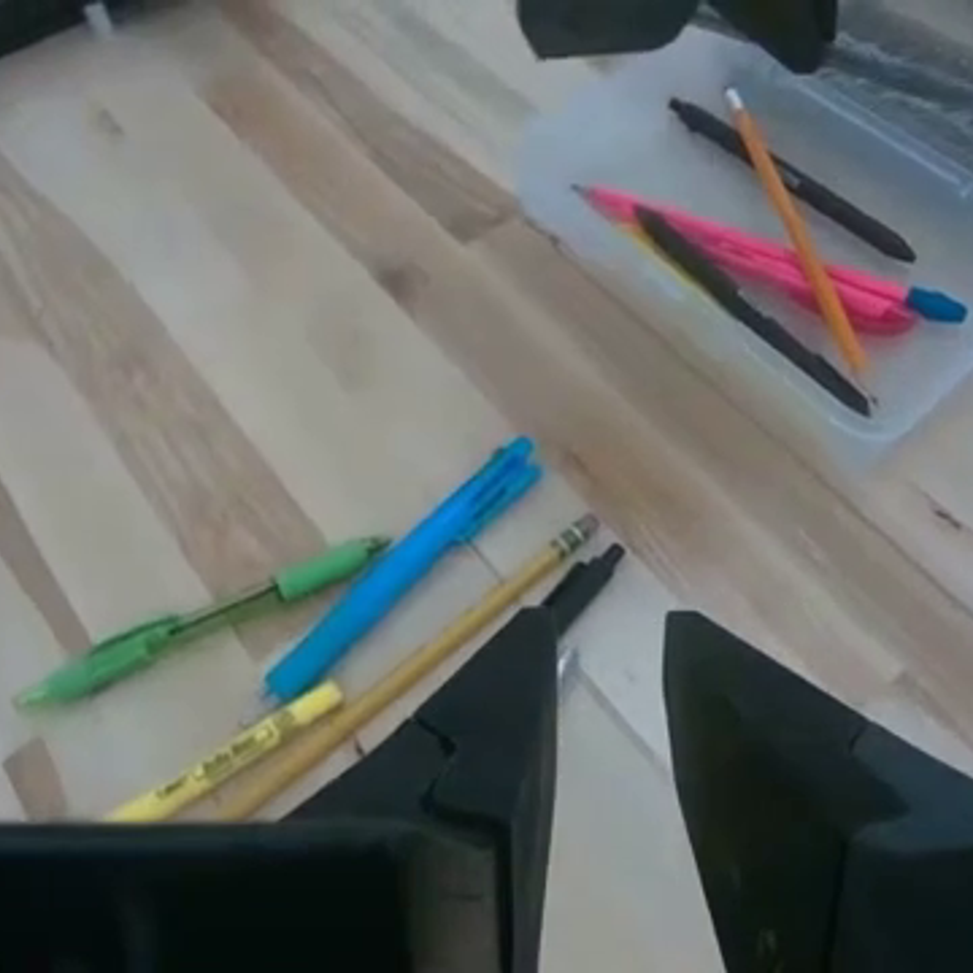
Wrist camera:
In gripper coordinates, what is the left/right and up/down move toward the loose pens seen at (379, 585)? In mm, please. 63 left / 88 down
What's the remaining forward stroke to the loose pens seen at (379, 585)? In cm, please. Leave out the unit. 19.1
